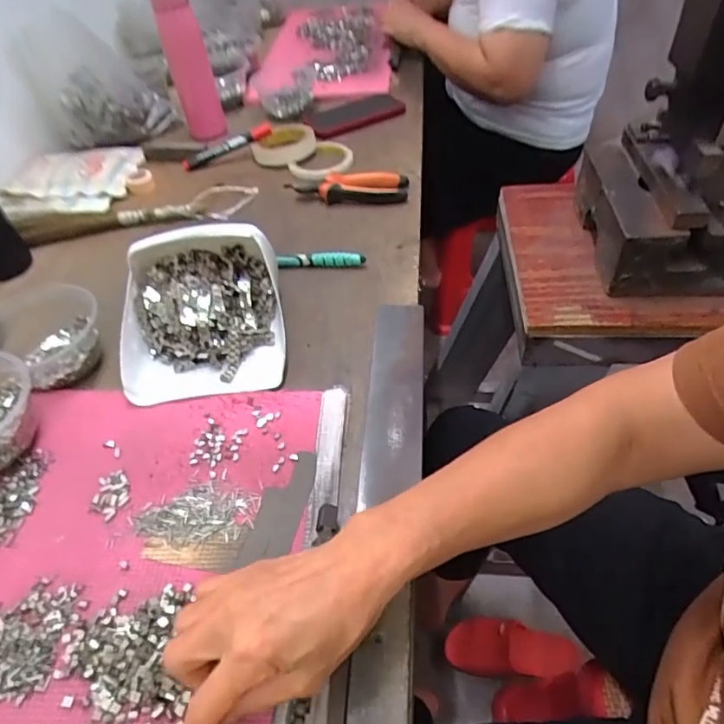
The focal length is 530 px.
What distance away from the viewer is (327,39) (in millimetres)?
1176

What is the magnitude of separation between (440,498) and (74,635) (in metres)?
0.257

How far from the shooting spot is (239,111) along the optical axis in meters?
1.028

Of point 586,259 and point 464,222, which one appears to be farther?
point 464,222

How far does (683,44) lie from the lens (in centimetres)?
51.7

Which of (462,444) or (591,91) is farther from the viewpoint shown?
(591,91)

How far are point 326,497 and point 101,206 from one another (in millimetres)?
608

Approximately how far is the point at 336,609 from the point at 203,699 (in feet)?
0.264

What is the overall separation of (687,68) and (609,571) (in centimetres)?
48.7

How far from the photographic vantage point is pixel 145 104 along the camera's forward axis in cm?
88.4

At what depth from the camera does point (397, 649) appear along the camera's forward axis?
0.343 m

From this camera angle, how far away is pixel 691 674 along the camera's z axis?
0.371m

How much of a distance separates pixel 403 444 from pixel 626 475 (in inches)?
6.59

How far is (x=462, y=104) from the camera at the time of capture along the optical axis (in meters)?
1.161

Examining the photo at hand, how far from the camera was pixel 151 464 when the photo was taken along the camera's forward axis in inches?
17.27

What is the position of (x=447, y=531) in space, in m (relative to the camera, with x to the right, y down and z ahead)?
(0.051, 0.101, 0.316)

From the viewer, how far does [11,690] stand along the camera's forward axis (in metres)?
0.329

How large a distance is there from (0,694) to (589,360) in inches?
23.61

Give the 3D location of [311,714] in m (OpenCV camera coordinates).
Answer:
(-0.029, 0.202, 0.304)

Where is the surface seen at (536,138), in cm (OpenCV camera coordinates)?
(38.2, -48.8, 115.8)

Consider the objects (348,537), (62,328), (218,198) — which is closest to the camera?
(348,537)

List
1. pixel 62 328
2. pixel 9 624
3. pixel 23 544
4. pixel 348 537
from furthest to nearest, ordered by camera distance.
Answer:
1. pixel 62 328
2. pixel 23 544
3. pixel 9 624
4. pixel 348 537

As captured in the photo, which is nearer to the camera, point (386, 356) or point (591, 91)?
point (386, 356)
